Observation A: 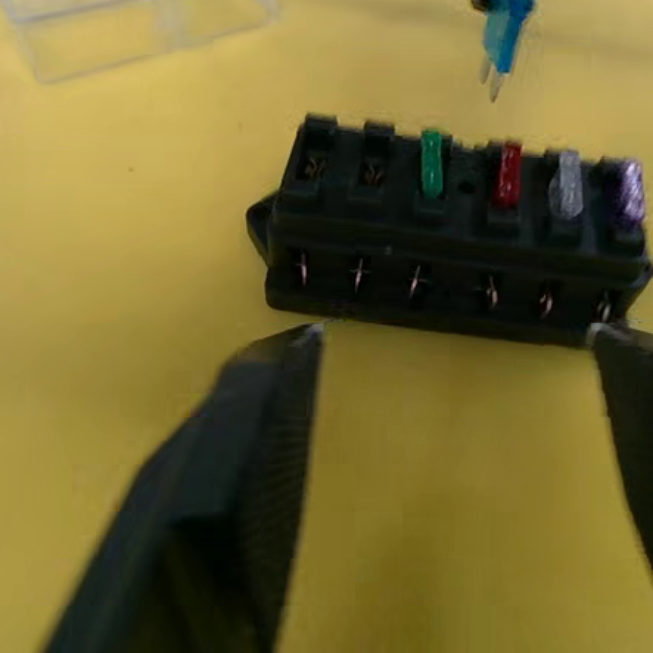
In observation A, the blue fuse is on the right.
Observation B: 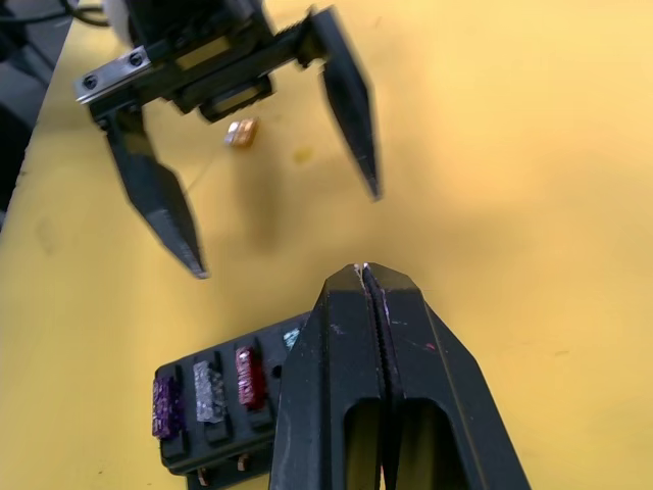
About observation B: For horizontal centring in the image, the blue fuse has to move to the right.
